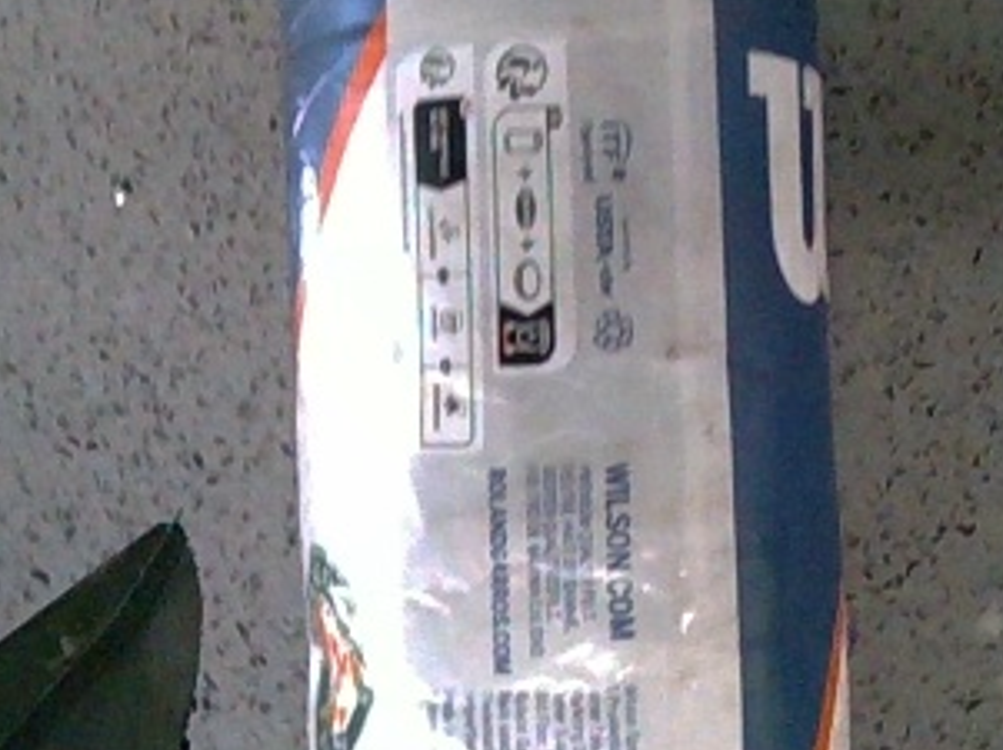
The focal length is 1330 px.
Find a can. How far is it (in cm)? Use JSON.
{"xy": [568, 505], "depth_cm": 14.8}
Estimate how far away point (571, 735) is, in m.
0.15
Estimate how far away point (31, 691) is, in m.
0.08
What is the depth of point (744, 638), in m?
0.15
